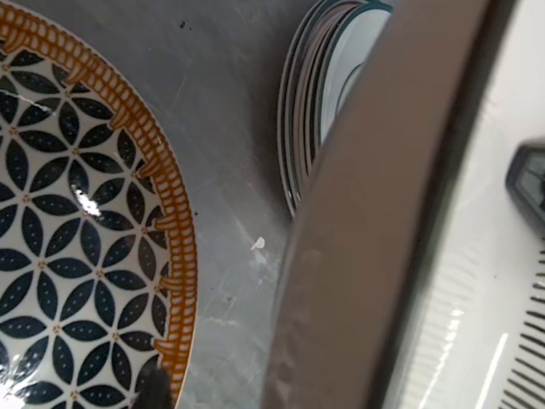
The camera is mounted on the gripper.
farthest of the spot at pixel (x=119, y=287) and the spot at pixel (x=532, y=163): the spot at pixel (x=119, y=287)
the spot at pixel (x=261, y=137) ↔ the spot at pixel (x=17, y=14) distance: 18.7 centimetres
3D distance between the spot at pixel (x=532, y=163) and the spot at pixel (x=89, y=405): 19.5 centimetres
